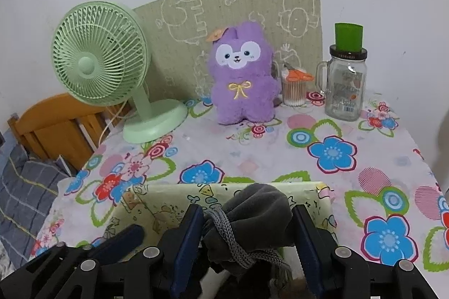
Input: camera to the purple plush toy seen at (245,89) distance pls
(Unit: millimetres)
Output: around 404 mm
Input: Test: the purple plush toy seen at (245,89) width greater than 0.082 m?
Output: yes
